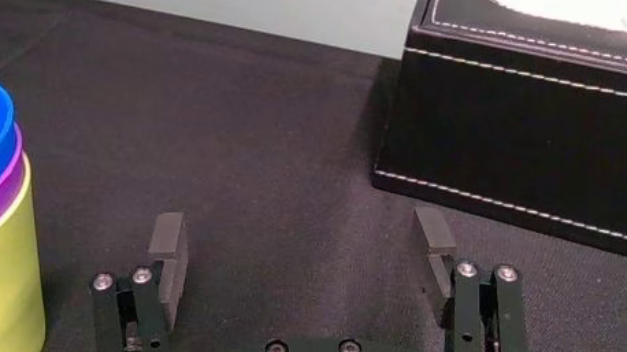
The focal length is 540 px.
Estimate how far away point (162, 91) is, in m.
0.353
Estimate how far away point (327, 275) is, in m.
0.242
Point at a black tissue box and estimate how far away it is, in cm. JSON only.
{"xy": [549, 126], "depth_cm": 23.5}
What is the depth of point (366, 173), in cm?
29.9
